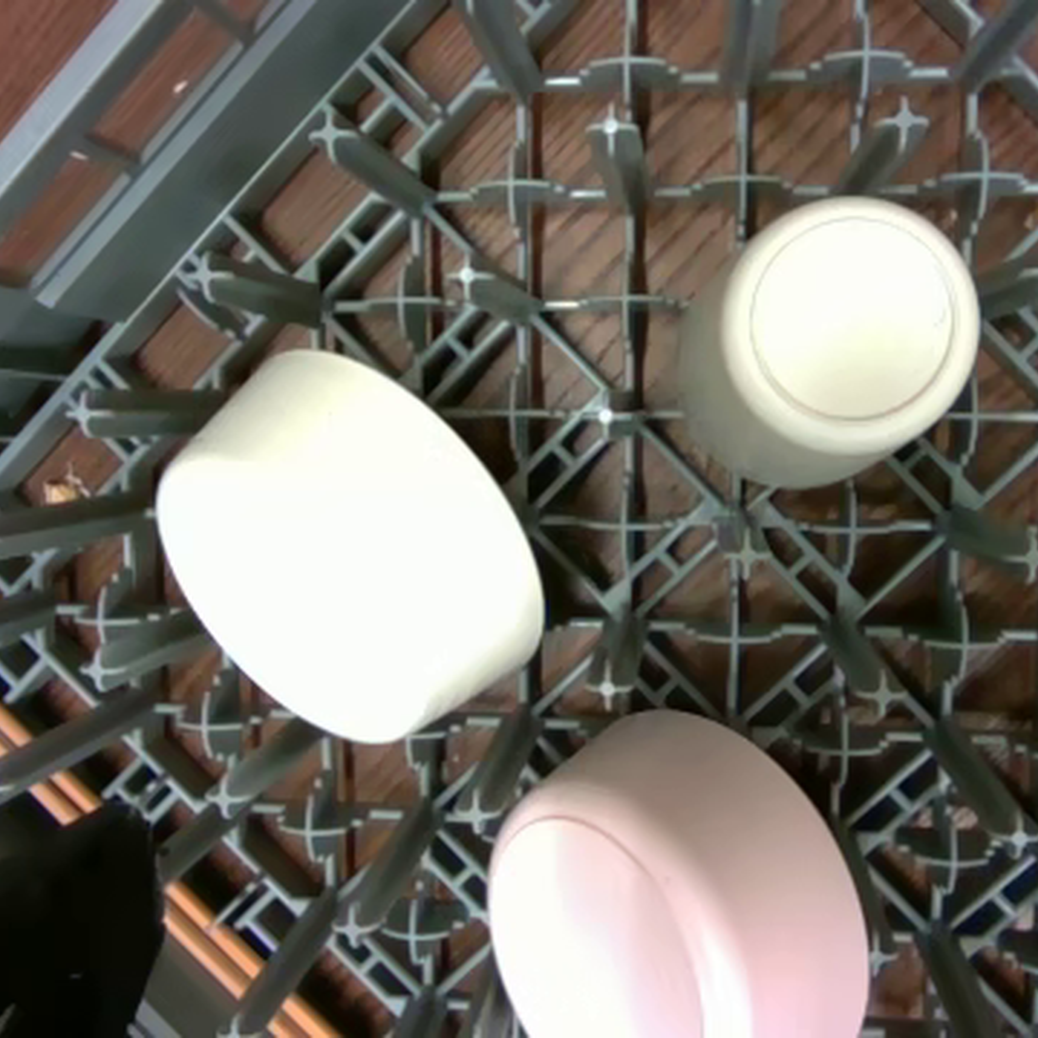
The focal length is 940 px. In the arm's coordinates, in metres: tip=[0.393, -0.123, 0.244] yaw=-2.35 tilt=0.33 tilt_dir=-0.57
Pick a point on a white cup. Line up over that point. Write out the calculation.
White cup: at (350, 552)
Going straight down, the gripper lands at: (653, 541)
Offset right in the picture ≈ -0.072 m
Offset up in the picture ≈ 0.012 m
Picture right, in the arm's axes = (cos(yaw), sin(yaw)) = (cos(-2.35), sin(-2.35)) = (-0.703, -0.711)
Picture up, in the arm's axes = (-sin(yaw), cos(yaw)) = (0.711, -0.703)
Move = offset right × picture right + offset up × picture up = -0.072 × (-0.703, -0.711) + 0.012 × (0.711, -0.703) = (0.059, 0.043) m
Target = tip + move = (0.393, -0.123) + (0.059, 0.043) = (0.452, -0.080) m
Distance to move = √(0.059² + 0.043²) = 0.073 m
Lined up before the move (within 0.02 m)? 0.073 ≥ 0.02, so no
